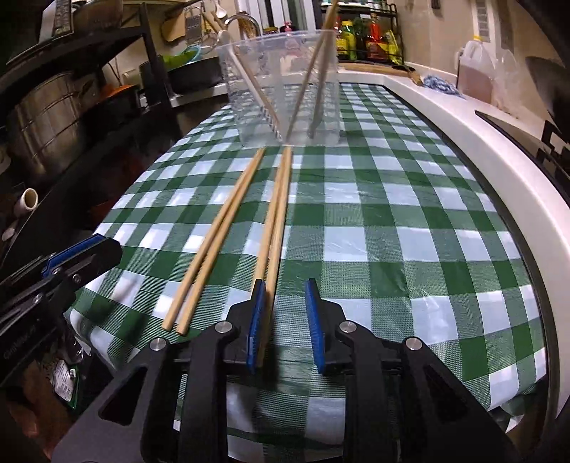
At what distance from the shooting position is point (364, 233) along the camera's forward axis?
0.520ft

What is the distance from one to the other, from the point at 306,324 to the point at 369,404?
7.6 centimetres

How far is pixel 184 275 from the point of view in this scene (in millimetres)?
152

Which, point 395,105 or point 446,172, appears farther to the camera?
point 395,105

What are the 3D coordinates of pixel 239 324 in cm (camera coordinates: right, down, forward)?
(-1.9, 3.7, 8.3)

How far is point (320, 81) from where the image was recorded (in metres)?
0.210

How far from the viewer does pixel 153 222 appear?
204 mm

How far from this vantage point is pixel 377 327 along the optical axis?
0.109 metres

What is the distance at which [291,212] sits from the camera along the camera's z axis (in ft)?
0.603

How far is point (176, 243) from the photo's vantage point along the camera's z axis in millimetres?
178

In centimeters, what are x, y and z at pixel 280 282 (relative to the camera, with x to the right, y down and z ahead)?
(-0.3, 3.2, 14.0)

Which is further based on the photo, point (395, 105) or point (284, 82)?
point (395, 105)

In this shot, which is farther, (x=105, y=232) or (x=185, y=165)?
(x=185, y=165)

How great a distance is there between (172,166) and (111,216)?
0.388 feet

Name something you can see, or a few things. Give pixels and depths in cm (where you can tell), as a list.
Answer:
- clear holder (285, 89)
- green checked cloth (392, 221): 16.2 cm

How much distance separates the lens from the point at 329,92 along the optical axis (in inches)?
8.67

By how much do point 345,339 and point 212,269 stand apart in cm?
10.8

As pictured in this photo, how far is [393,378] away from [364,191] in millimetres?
157
